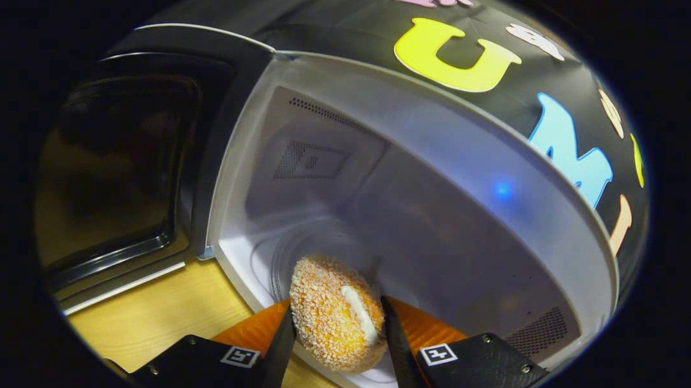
From where the camera is, is the food @ 337,311 the more distant one compared to the spot at pixel 302,368? (Y/N)
N
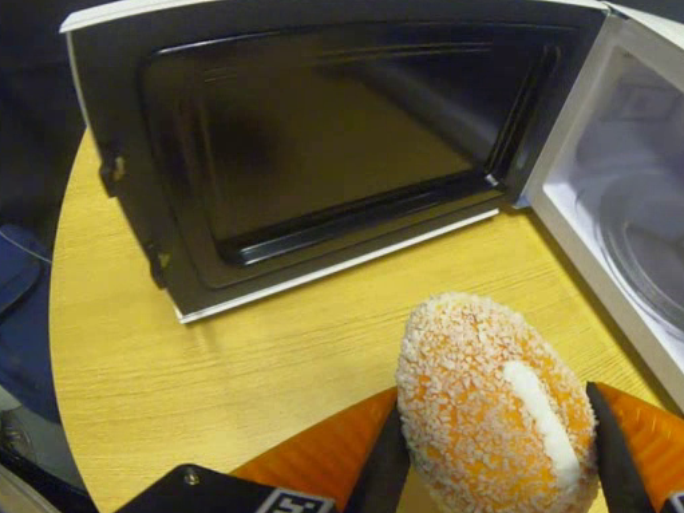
From where the camera is, is the food @ 495,417 the more distant one compared to the wooden table @ 200,367? (Y/N)
N
